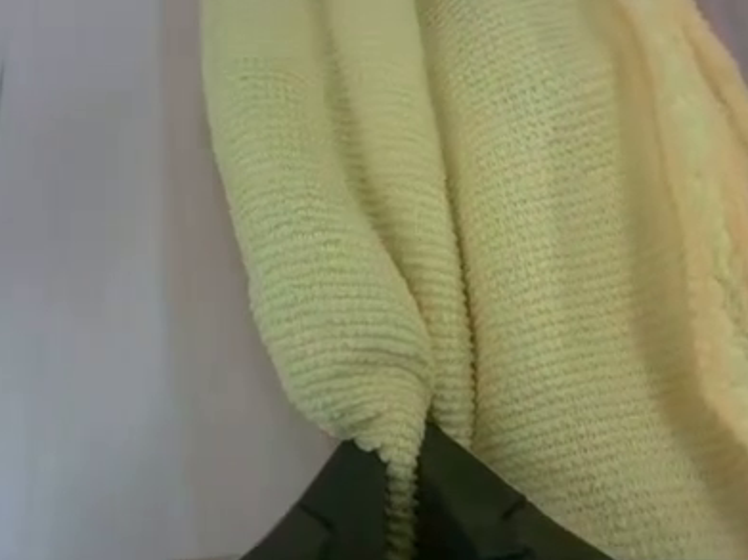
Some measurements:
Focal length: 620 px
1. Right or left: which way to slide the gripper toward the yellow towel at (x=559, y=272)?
Right, as far as I can tell.
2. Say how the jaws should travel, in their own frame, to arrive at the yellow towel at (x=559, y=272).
It's 30 mm right, 30 mm up and 7 mm forward.
